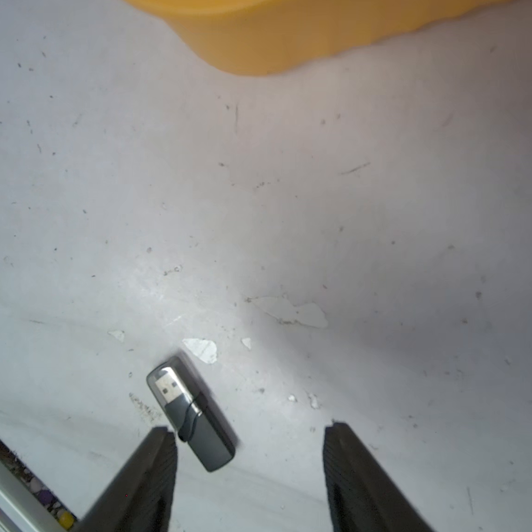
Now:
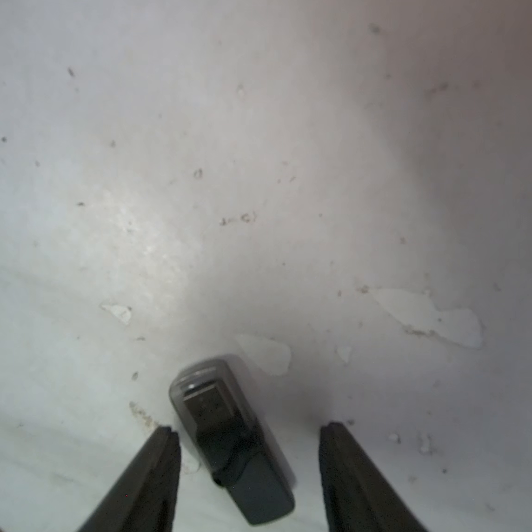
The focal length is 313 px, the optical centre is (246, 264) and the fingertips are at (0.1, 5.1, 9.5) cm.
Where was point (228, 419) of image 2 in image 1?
[181, 394]
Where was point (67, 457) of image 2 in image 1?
[96, 438]
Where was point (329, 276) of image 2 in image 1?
[227, 295]
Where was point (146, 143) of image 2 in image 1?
[122, 239]
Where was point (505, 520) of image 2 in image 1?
[395, 457]
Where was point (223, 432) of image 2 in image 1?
[179, 402]
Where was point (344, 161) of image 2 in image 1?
[221, 229]
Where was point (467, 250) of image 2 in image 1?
[301, 267]
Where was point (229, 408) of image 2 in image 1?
[180, 385]
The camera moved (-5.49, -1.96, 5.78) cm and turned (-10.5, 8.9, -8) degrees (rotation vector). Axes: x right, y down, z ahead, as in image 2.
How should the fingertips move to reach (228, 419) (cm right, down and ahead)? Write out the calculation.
Same point in image 1: (181, 394)
Lens distortion: small
Without the rotation = (181, 394) rotated by (10.5, -8.9, 8) degrees = (120, 322)
Parallax in x = 120 - 228 = -108 px
Pixels from centre = 120 - 246 = -126 px
Depth = (focal length × move right - pixels from centre × move ahead) / parallax = (313 × (-5.49) - (-126) × 5.78) / (-108) = (-1718.37 - (-728.28)) / (-108) = -990.09 / (-108) = 9.2 cm
Right of the camera ≈ -0.5 cm
Down from the camera ≈ 4.2 cm
From the fingertips = (right, down, depth) - fingertips = (-0.5, 4.2, 9.2) - (0.1, 5.1, 9.5) = (-0.6, -0.9, -0.3) cm
Would closing now pinch that exact spot? yes
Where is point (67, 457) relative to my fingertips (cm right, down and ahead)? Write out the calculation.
Same point in image 1: (96, 438)
Lens distortion: small
Without the rotation = (96, 438) rotated by (10.5, -8.9, 8) degrees = (26, 356)
Parallax in y = 356 - 457 = -101 px
Pixels from centre = 356 - 264 = 92 px
Depth = (focal length × move down - pixels from centre × move ahead) / parallax = (313 × (-1.96) - 92 × 5.78) / (-101) = (-613.48 - 531.76) / (-101) = -1145.24 / (-101) = 11.3 cm
Right of the camera ≈ -6.5 cm
Down from the camera ≈ 6.5 cm
From the fingertips = (right, down, depth) - fingertips = (-6.5, 6.5, 11.3) - (0.1, 5.1, 9.5) = (-6.6, 1.4, 1.8) cm
Would closing now pinch that exact spot? no
